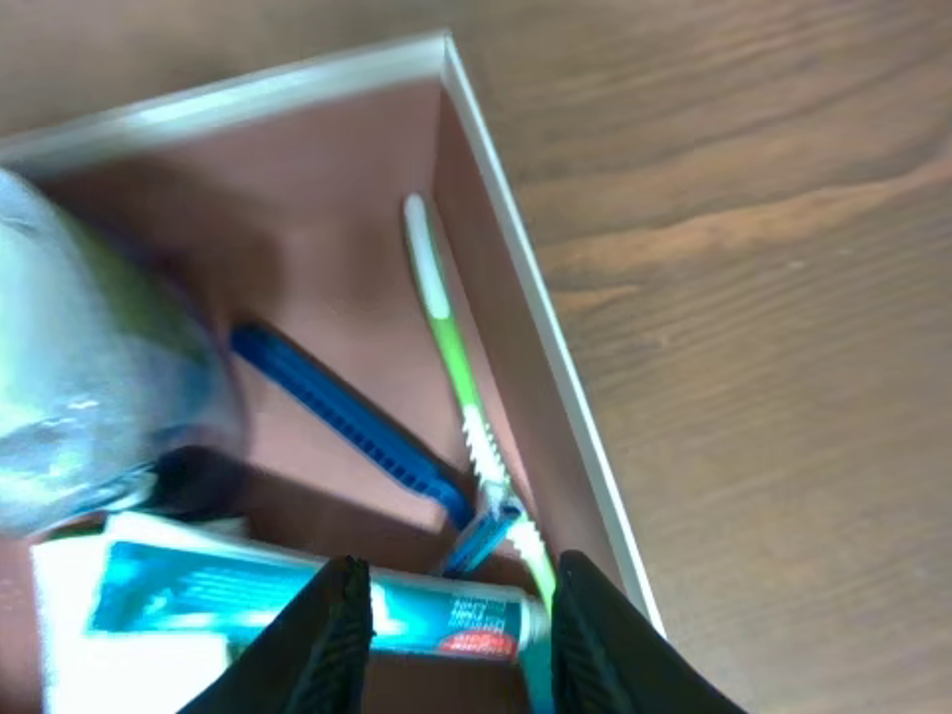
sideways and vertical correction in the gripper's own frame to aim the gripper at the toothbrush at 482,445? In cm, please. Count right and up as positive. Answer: 1.2, -4.5
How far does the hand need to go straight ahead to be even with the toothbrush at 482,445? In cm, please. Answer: 10.6
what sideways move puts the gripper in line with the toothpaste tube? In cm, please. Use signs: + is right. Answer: -7.0
